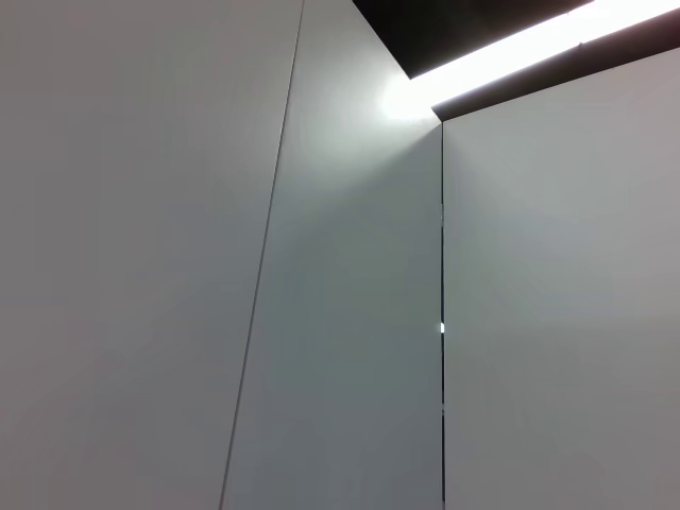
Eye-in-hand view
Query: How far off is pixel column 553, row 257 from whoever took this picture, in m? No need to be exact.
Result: About 0.94 m.
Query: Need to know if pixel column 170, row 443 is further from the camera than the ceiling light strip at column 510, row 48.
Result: no
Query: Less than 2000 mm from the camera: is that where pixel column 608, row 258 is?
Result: yes
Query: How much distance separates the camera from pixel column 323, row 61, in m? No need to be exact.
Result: I'd estimate 0.83 m.
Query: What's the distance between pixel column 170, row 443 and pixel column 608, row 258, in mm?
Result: They're about 648 mm apart.
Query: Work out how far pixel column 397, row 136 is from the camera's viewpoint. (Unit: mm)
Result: 1014 mm.
